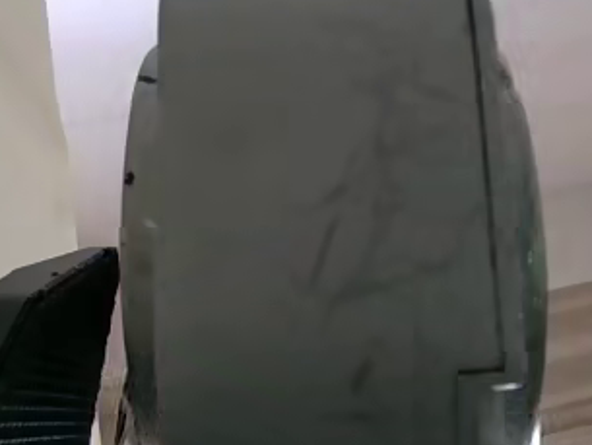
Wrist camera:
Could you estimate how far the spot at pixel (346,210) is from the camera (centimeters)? 7.2 cm.
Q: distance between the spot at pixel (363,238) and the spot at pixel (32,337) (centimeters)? 3.3 cm.
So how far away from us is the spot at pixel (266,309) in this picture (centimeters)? 7.1 cm.
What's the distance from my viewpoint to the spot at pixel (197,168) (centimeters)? 7.4 cm.
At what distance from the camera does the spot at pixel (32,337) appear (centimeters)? 7.4 cm.
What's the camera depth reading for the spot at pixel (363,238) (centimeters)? 7.1 cm.
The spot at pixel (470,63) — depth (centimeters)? 7.5 cm.
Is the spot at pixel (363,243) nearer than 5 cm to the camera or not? No.
